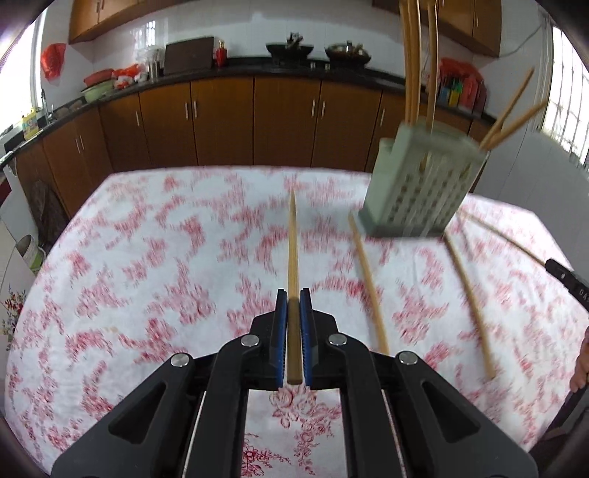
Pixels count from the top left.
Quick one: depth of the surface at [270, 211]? 27.2 centimetres
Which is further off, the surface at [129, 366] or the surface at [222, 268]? the surface at [222, 268]
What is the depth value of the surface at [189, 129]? 114.2 centimetres
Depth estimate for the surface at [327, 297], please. 19.5 centimetres
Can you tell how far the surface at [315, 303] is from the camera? 19.0 centimetres
